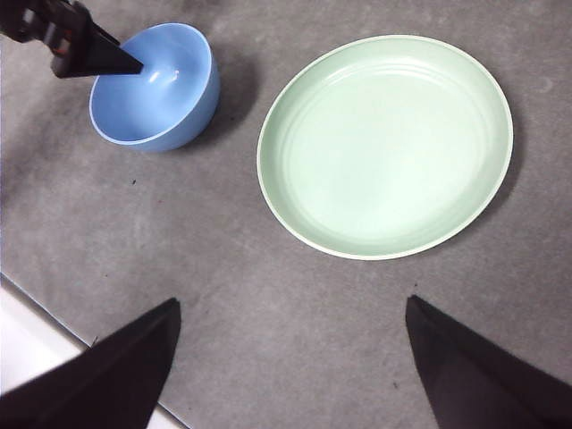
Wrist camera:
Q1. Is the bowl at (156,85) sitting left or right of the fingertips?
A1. Left

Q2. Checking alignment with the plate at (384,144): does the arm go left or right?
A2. Right

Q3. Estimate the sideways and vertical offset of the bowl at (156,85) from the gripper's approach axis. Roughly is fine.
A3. Left: 15 centimetres and up: 4 centimetres

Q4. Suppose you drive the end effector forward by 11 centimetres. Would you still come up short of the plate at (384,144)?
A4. Yes

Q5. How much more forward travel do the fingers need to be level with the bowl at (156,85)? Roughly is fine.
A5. Around 35 centimetres

